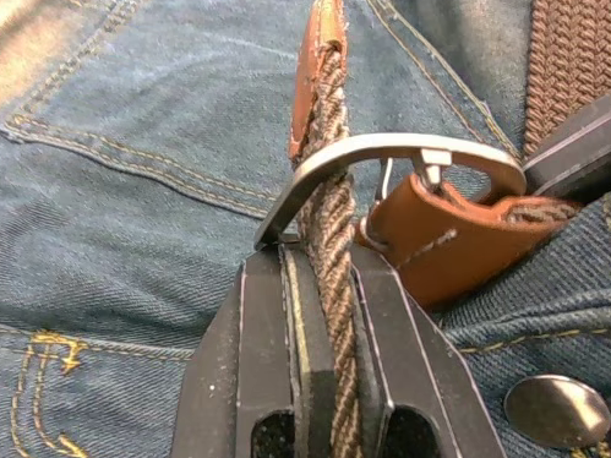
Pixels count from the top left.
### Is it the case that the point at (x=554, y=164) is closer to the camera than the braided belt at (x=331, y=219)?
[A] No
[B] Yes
A

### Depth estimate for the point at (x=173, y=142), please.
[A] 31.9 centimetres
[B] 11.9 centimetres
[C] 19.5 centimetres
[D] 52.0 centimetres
C

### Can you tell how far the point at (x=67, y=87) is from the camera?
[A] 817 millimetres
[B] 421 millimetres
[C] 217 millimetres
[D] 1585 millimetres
C

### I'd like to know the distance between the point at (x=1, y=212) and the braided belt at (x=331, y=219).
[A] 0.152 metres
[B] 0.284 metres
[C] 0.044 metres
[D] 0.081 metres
A

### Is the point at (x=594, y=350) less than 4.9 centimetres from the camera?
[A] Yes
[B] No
B

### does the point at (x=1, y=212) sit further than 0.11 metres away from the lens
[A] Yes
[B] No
A

